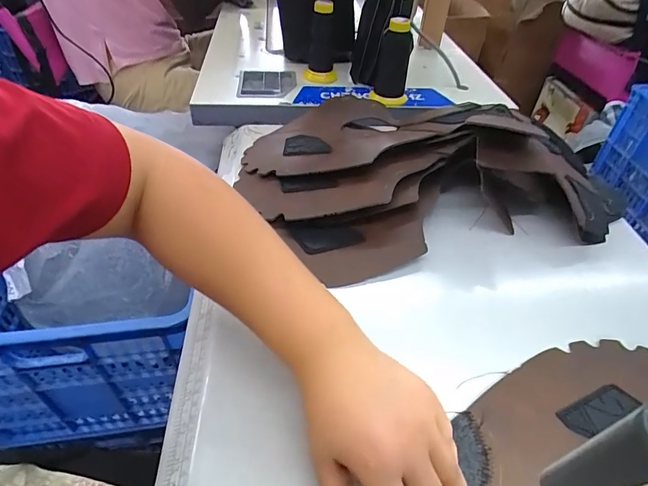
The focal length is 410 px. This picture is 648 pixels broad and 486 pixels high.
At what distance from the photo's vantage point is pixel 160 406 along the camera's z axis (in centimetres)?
69.8

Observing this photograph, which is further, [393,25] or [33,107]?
[393,25]

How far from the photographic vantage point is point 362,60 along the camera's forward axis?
2.405 feet

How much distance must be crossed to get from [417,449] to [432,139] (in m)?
0.378

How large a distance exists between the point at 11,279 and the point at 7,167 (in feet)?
1.992

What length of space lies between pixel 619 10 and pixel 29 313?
5.932ft

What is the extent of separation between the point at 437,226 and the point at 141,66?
85.2cm

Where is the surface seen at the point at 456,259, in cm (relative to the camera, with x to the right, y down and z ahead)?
(14.7, 1.8, 44.9)

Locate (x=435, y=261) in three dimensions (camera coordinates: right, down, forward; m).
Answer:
(0.122, 0.020, 0.441)

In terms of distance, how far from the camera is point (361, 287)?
41.1 centimetres

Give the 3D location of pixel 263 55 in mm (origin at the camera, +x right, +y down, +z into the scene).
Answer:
(-117, -358, 777)

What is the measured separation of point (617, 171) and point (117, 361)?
4.185 ft

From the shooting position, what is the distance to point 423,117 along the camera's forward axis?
0.586 meters

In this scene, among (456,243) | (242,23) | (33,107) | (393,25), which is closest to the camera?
(33,107)

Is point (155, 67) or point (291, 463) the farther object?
point (155, 67)

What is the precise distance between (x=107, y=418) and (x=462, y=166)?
0.701m

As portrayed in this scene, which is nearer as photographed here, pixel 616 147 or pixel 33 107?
pixel 33 107

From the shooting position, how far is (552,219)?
0.490 m

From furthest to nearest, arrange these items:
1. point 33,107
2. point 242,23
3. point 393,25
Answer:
point 242,23 → point 393,25 → point 33,107

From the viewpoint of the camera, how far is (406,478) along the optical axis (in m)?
0.237

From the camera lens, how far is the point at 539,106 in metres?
1.651

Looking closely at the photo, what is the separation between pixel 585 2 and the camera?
135.4 cm

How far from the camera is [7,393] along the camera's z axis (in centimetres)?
58.1
